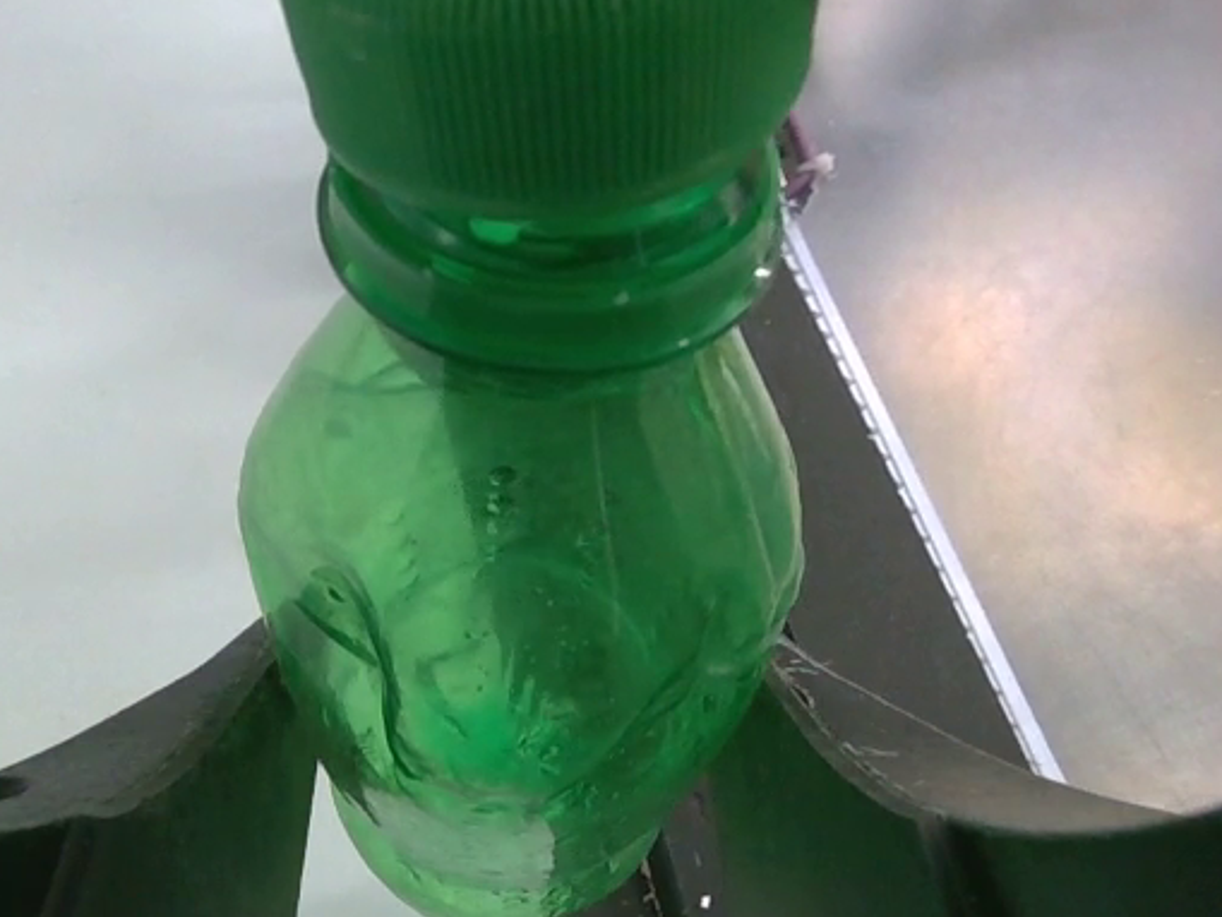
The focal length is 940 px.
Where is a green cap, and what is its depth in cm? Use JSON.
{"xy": [507, 68], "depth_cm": 5.6}
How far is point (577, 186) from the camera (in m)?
0.063
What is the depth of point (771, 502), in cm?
9.7
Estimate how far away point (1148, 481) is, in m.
0.343
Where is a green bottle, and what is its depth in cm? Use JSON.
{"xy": [517, 500], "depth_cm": 8.3}
